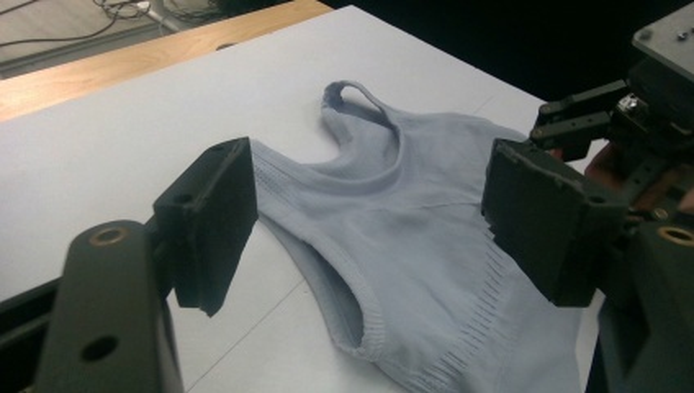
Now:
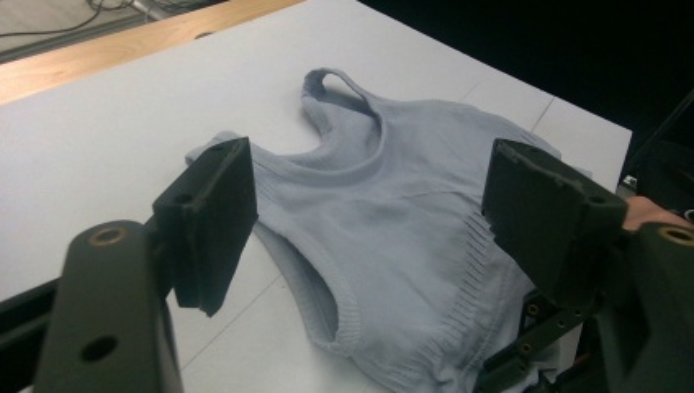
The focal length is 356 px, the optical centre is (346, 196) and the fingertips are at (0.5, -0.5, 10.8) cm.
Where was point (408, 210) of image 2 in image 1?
[428, 220]
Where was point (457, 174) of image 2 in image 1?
[475, 186]
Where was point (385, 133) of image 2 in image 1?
[403, 144]
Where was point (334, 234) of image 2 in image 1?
[358, 242]
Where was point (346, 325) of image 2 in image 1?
[371, 331]
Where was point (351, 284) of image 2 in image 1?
[374, 290]
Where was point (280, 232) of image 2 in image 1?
[304, 238]
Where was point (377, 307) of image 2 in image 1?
[399, 313]
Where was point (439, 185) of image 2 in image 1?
[458, 197]
